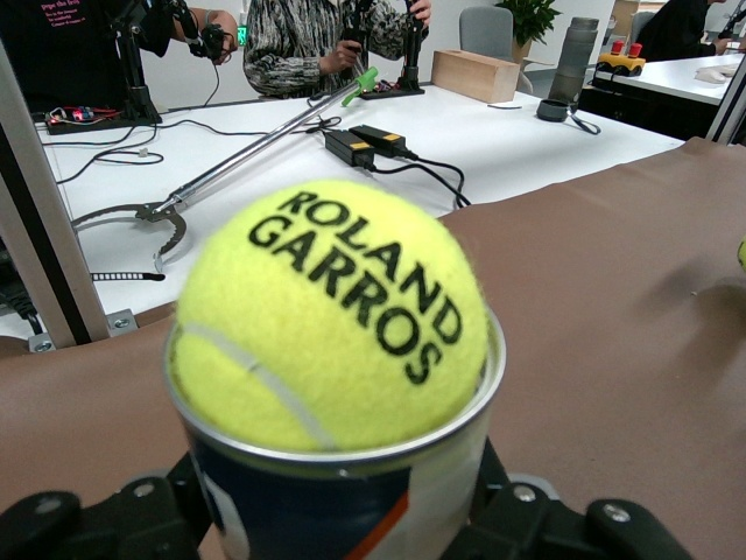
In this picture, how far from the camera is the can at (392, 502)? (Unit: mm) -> Approximately 86 millimetres.
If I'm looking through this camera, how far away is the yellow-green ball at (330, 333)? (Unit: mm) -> The depth is 76 millimetres.
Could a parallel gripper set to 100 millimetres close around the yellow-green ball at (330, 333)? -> Yes
